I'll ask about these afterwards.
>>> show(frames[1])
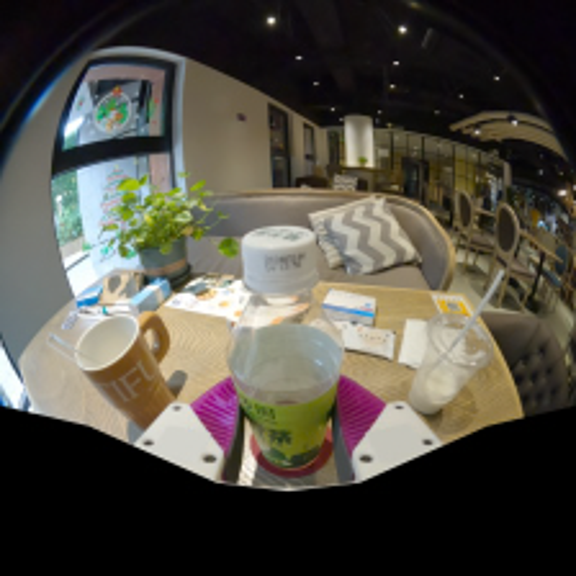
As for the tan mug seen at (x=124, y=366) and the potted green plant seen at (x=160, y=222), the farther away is the potted green plant.
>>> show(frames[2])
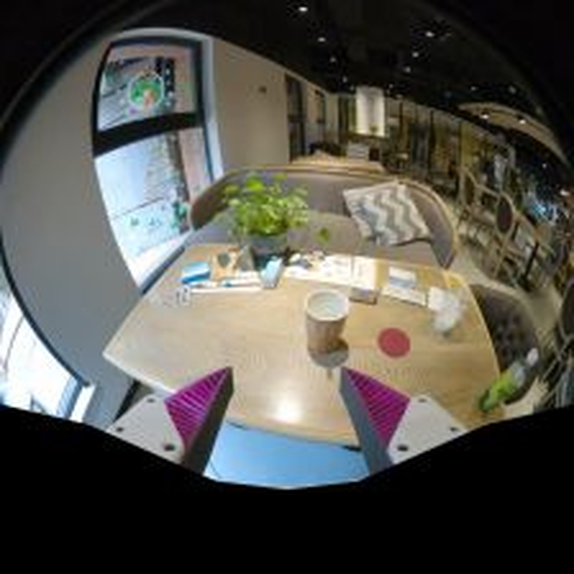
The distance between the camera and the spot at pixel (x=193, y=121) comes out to 135.2 cm.
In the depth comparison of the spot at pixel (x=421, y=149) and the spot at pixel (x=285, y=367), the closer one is the spot at pixel (x=285, y=367).
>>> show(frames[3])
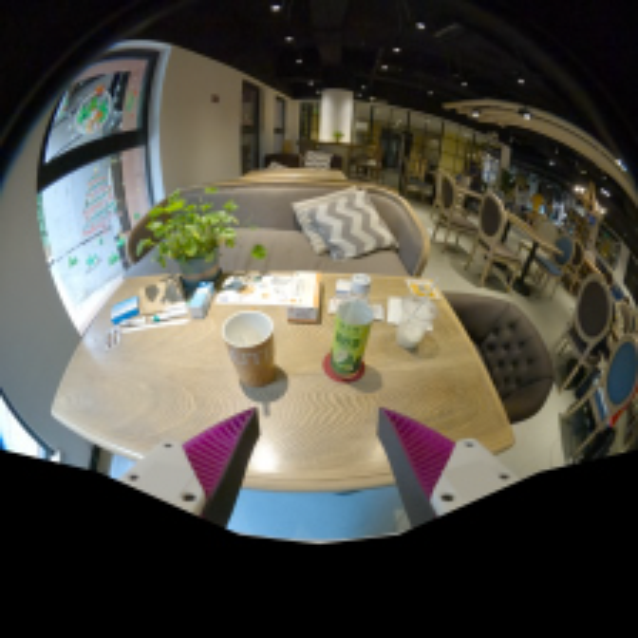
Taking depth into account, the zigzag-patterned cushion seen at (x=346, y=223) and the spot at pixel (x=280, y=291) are 80.0 cm apart.
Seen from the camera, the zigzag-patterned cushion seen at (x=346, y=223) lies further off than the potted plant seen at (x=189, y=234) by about 74.5 cm.
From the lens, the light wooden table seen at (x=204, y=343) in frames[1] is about 34.6 cm away.
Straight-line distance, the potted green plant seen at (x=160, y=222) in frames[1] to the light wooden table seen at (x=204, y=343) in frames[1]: 29.3 cm.
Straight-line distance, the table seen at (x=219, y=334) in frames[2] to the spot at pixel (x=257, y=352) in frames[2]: 12.0 cm.
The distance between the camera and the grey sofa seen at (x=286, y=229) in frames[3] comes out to 158.9 cm.
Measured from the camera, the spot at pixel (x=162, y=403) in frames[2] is 8.8 cm away.
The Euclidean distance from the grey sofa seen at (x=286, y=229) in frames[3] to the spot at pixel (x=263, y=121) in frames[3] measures 364.8 cm.
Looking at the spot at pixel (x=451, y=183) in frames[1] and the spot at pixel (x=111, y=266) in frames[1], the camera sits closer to the spot at pixel (x=111, y=266) in frames[1].
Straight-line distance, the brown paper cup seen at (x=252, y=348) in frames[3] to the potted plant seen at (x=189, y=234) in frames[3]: 40.9 cm.
